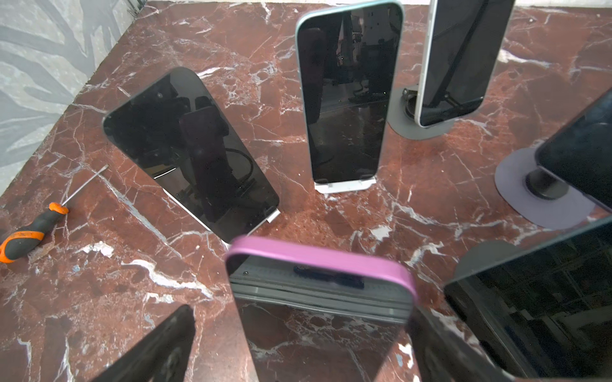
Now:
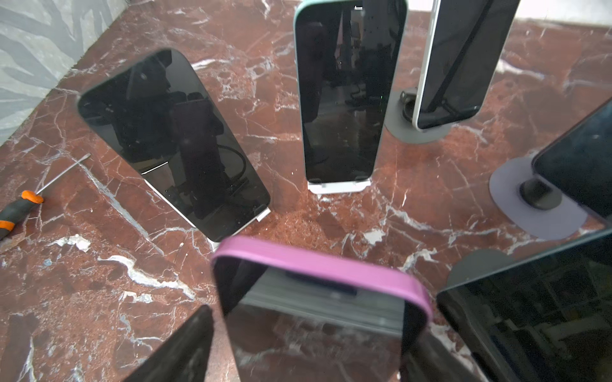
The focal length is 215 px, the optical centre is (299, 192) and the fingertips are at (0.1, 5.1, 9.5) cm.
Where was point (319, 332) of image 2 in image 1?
[329, 325]
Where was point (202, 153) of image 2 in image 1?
[212, 160]
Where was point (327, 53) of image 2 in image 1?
[328, 58]
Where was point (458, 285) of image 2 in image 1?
[464, 276]
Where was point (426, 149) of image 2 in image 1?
[430, 144]
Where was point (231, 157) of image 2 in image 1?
[238, 159]
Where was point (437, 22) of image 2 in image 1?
[434, 22]
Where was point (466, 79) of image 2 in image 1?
[472, 68]
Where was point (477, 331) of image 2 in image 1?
[490, 322]
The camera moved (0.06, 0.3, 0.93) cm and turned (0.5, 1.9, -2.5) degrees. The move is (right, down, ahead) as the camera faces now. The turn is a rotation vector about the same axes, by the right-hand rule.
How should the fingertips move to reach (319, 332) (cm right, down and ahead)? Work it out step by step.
Same point in image 1: (329, 325)
Lens distortion: small
Corrected for the turn = (329, 325) rotated by (-0.5, -1.9, 2.5) degrees = (316, 328)
Parallax in y = 328 - 332 = -4 px, too small to triangulate
Depth ≈ 7.6 cm
Right of the camera ≈ 0.7 cm
Down from the camera ≈ 4.6 cm
From the fingertips = (right, down, depth) - fingertips = (0.7, 4.6, 7.6) - (0.1, 5.1, 9.5) = (0.6, -0.5, -1.9) cm
Between the fingers? maybe
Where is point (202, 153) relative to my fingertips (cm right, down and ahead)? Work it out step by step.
Same point in image 1: (212, 160)
Lens distortion: small
Corrected for the turn = (212, 160) rotated by (-0.5, -1.9, 2.5) degrees = (205, 158)
Parallax in y = 158 - 153 = 5 px, too small to triangulate
Depth ≈ 17.2 cm
Right of the camera ≈ -7.7 cm
Down from the camera ≈ -2.9 cm
From the fingertips = (right, down, depth) - fingertips = (-7.7, -2.9, 17.2) - (0.1, 5.1, 9.5) = (-7.8, -8.0, 7.7) cm
Between the fingers? no
